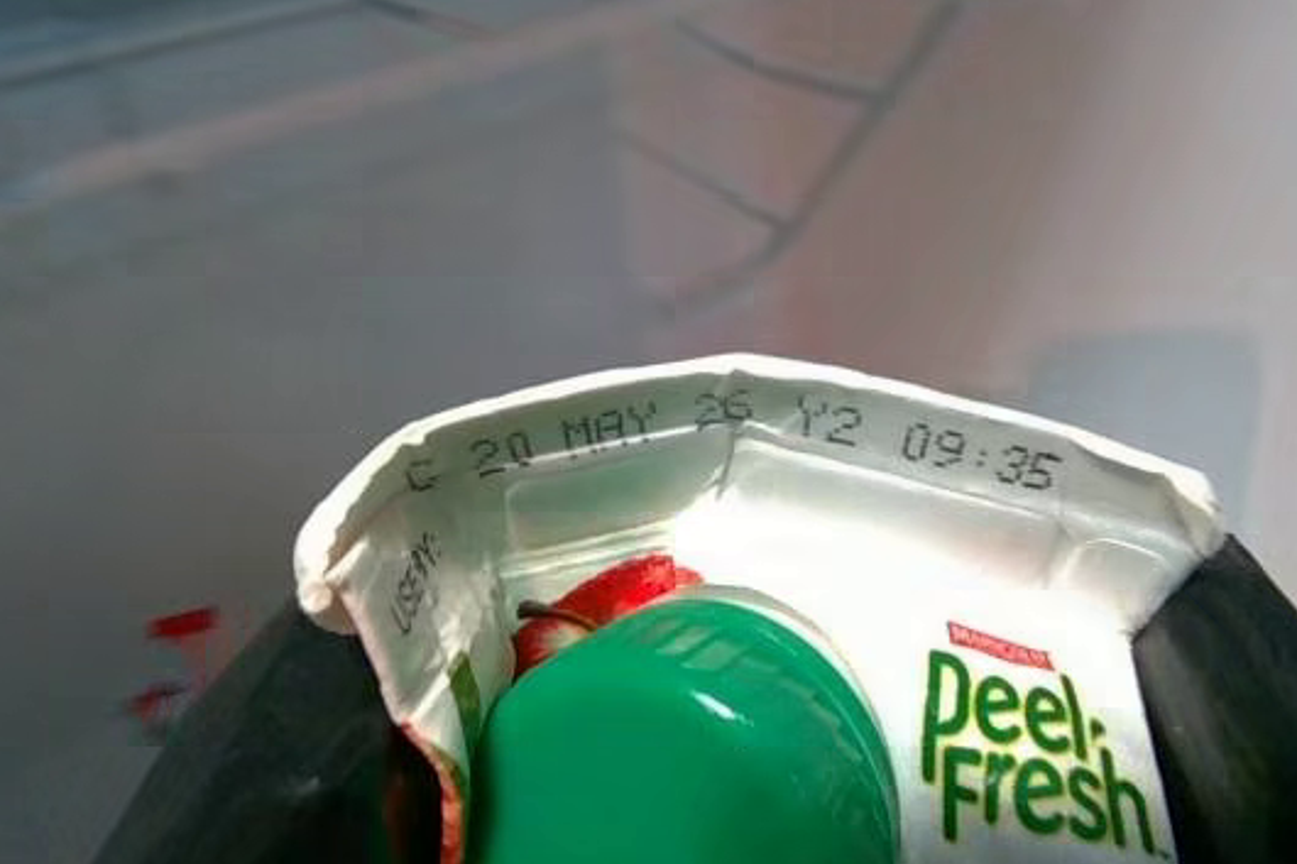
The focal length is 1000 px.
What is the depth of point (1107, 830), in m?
0.066
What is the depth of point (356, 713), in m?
0.063
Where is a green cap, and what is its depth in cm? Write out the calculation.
Location: (688, 811)
Opposite edges: (475, 789), (891, 789)
Size in pixels = 891 - 475 = 416 px
Real size ≈ 2.8 cm
Depth = focal length · real size / size in pixels = 1000 · 2.8 / 416 = 6.7 cm
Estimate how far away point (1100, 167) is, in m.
0.228
